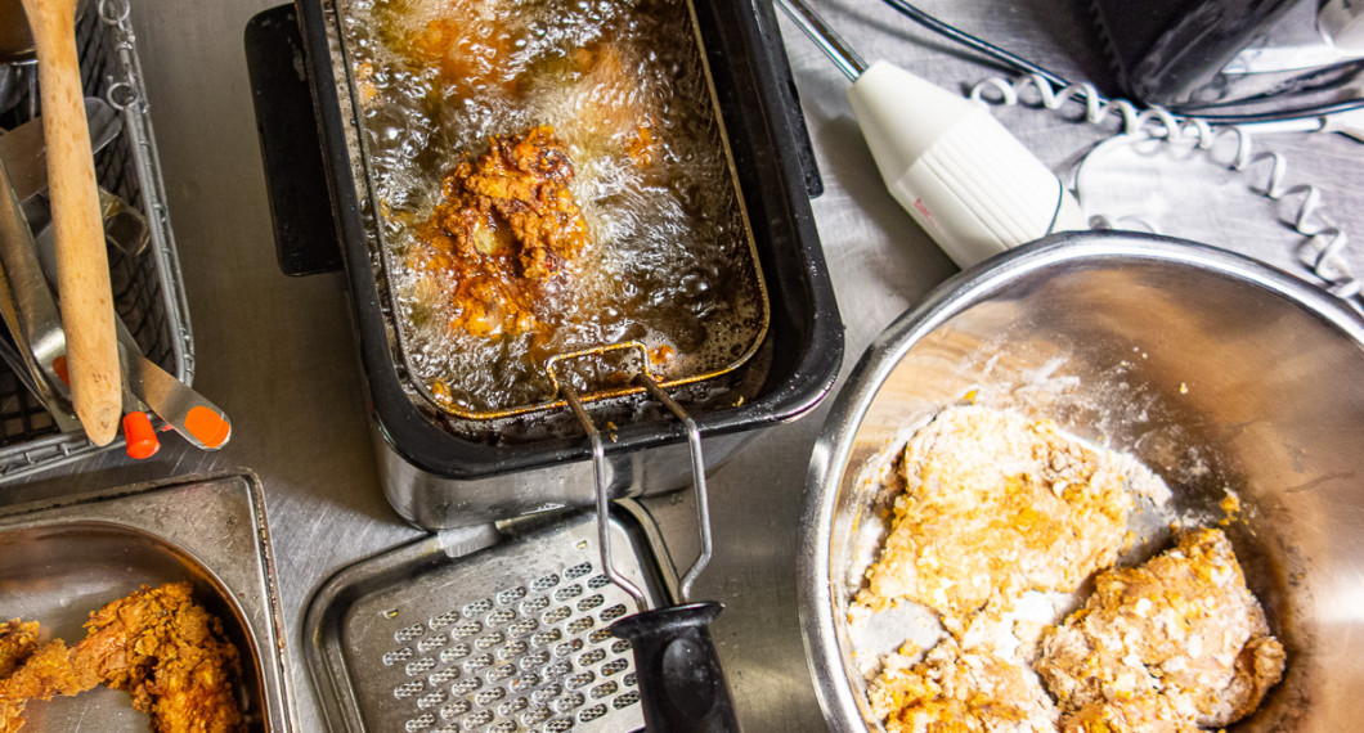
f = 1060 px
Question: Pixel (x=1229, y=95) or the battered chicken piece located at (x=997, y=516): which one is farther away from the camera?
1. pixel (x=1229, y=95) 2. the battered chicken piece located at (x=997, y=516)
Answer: 1.

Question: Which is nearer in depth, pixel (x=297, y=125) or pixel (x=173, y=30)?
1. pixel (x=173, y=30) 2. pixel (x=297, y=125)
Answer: 2.

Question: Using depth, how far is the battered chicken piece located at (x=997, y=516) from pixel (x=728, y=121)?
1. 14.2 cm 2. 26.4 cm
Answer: 2.

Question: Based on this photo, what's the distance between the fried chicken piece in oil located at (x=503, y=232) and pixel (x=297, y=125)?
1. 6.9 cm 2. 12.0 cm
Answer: 2.

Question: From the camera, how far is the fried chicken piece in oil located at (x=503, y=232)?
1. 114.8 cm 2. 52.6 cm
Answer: 2.

